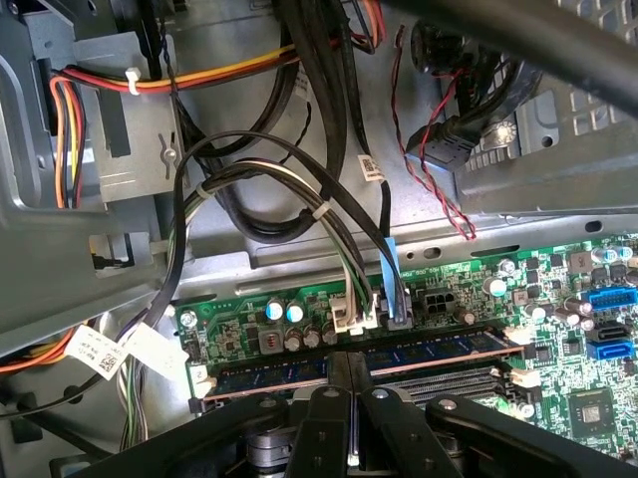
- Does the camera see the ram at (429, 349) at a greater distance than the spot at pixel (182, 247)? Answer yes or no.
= yes
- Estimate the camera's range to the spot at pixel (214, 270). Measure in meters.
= 0.196
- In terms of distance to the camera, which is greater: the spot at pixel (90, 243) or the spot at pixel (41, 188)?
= spot at pixel (41, 188)
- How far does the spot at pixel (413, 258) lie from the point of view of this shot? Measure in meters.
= 0.201
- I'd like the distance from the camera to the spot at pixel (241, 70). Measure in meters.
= 0.135
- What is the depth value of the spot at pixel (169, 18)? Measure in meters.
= 0.195
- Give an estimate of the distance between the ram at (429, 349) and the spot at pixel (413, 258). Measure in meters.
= 0.046
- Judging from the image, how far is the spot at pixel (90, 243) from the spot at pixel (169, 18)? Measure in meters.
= 0.128
